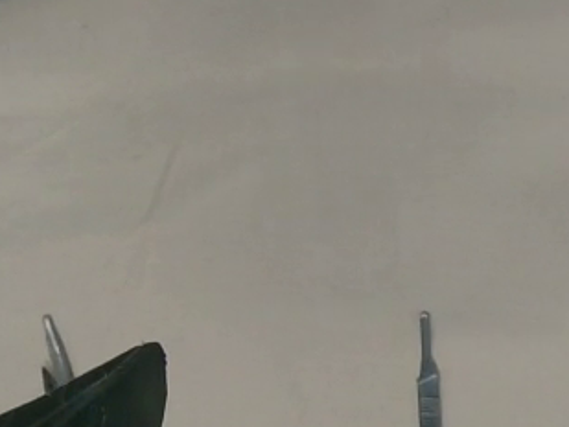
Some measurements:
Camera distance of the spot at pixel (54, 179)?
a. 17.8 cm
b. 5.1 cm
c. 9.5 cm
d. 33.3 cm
d.

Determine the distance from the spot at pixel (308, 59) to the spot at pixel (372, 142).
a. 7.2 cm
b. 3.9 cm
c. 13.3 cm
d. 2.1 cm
b.

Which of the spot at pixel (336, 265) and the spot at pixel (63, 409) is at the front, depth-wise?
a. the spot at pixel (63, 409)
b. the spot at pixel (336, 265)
a.

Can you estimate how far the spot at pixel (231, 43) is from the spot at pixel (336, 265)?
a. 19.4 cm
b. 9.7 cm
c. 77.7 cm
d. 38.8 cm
b.

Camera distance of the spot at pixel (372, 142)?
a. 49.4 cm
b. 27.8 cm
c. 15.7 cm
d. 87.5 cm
b.

